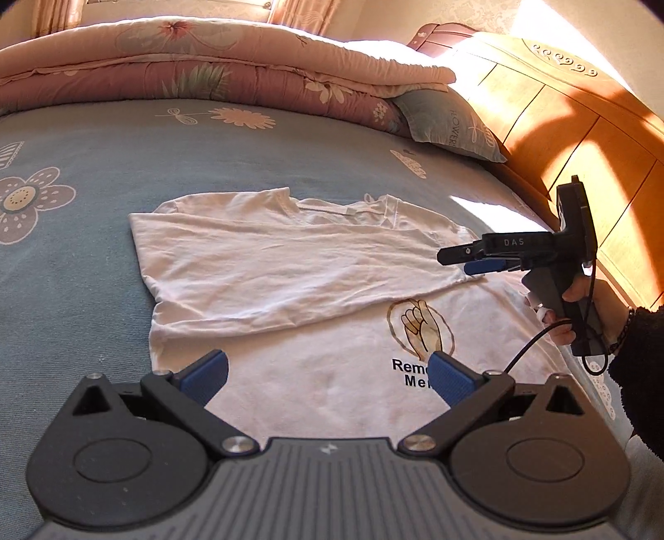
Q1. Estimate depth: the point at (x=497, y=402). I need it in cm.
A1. It's about 7.3 cm away.

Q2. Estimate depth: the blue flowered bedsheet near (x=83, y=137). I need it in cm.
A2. It's about 35.4 cm away.

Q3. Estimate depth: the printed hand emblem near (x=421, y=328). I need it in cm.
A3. It's about 29.4 cm away.

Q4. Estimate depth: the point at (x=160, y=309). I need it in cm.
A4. It's about 20.1 cm away.

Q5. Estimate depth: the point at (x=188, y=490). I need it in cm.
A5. It's about 4.1 cm away.

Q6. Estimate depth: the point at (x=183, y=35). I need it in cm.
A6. It's about 49.0 cm away.

